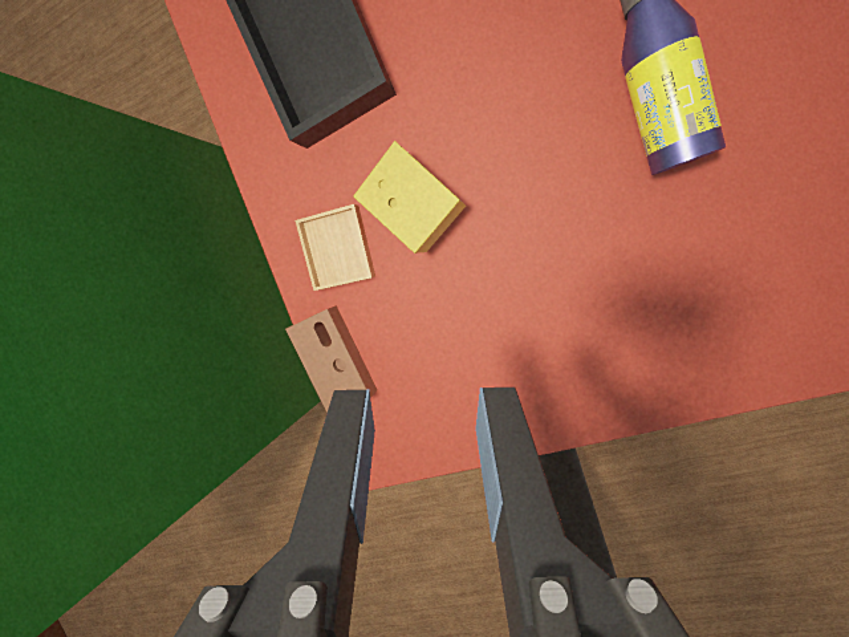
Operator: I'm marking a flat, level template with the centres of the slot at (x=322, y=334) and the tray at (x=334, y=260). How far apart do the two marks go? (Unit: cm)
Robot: 9 centimetres
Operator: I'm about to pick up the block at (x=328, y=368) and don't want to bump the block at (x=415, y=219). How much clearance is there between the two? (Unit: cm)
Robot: 10 centimetres
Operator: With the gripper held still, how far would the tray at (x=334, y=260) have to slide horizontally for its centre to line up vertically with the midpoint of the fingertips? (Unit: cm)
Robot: 15 centimetres
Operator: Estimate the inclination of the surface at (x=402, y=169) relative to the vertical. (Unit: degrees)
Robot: 90°
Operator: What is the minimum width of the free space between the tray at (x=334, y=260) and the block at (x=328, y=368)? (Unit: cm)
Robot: 2 centimetres
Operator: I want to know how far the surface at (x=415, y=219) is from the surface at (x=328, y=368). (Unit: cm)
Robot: 18 centimetres
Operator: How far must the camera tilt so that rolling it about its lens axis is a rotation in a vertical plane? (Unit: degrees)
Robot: 74°
